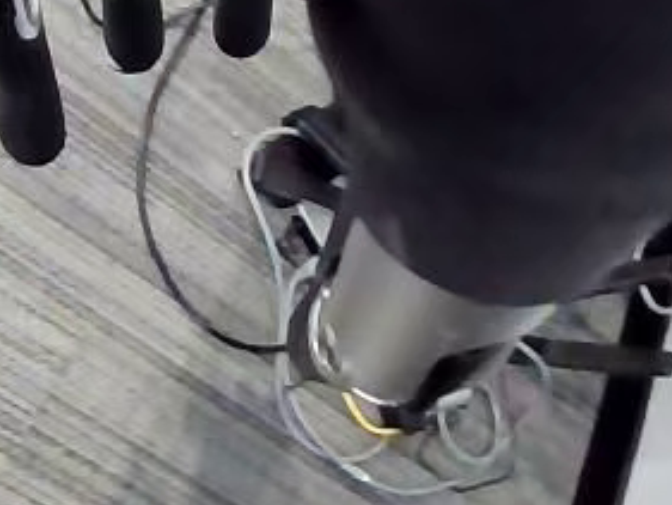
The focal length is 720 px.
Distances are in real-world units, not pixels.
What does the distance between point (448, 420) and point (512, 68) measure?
28.84 inches

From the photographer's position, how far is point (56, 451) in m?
0.541

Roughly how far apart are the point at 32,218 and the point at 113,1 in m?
0.429

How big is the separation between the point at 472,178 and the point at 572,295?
0.024 meters

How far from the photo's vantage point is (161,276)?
1.984ft

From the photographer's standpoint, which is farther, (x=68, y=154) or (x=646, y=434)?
(x=646, y=434)

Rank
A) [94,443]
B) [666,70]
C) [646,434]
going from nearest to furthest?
[666,70]
[94,443]
[646,434]

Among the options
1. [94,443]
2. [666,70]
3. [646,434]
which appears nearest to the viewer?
[666,70]

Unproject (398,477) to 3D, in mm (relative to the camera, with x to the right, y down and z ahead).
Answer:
(49, 209, 725)

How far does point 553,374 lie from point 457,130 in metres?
0.831

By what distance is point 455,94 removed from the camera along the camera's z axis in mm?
65

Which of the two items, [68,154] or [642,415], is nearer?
[68,154]

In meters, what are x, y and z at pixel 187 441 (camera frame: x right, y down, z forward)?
(-0.128, 0.158, 0.605)

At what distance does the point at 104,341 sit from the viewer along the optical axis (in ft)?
1.871

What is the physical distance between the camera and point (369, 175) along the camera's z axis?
0.281ft

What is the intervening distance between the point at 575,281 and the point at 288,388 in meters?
0.596

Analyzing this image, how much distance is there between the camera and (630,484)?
821 mm

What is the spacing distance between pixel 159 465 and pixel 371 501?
8.46 inches

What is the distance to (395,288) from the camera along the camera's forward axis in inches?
3.74

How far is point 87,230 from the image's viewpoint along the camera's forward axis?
1.871ft

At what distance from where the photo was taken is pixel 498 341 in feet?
0.334

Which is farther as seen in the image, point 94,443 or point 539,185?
point 94,443

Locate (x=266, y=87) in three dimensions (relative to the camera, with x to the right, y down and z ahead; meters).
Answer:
(-0.072, -0.160, 0.688)
